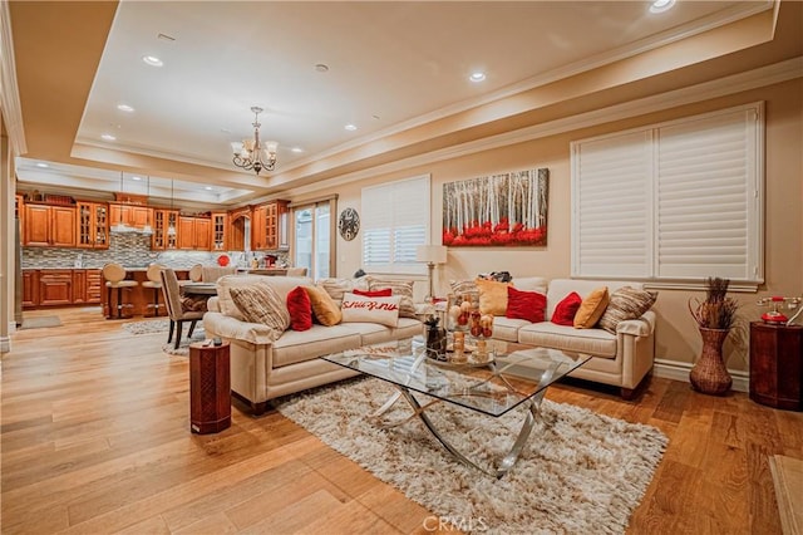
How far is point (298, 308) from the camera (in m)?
3.25
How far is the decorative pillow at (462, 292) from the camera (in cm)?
446.9
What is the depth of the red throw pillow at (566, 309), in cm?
361.5
